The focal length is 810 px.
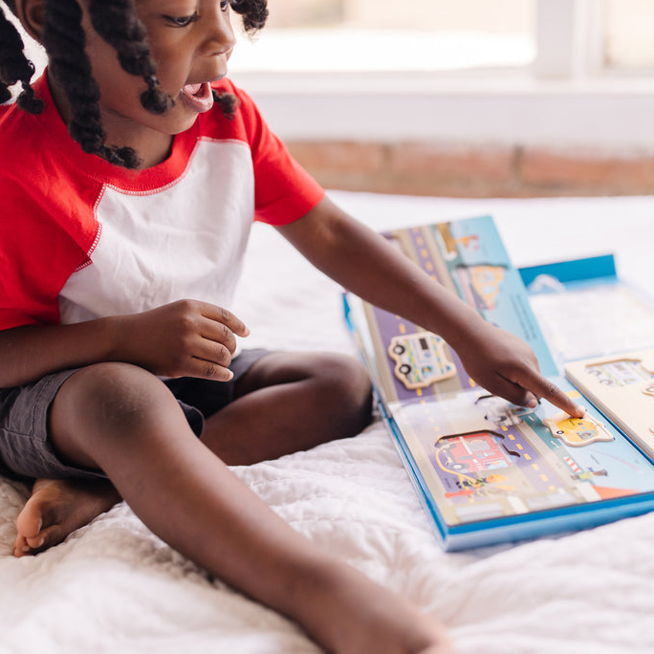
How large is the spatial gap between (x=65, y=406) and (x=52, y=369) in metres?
0.06

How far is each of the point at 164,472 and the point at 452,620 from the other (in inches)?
8.2

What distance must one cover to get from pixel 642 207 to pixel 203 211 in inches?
30.5

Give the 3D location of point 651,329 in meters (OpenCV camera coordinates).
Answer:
(0.35, 0.00, 0.87)

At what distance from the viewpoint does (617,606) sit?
0.49m

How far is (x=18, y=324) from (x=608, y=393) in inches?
20.2

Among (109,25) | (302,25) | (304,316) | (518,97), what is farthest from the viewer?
(302,25)

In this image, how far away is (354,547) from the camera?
1.84 feet

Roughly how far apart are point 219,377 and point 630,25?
1.34m

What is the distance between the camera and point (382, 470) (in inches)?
27.2

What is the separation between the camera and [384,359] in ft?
2.75

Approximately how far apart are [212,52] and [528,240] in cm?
69

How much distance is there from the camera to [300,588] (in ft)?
1.60

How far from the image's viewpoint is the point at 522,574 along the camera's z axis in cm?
51

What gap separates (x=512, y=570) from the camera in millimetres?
524

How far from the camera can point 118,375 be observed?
60cm

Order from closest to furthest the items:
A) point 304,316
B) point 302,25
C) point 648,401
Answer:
point 648,401 < point 304,316 < point 302,25

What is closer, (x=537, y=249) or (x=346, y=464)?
(x=346, y=464)

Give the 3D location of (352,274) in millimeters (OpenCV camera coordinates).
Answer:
(26, -53, 831)

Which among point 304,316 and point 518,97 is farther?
point 518,97

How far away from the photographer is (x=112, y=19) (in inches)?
22.9

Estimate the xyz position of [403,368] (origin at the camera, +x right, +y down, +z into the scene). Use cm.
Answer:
(8, 4, 82)

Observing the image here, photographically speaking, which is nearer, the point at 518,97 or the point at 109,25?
the point at 109,25
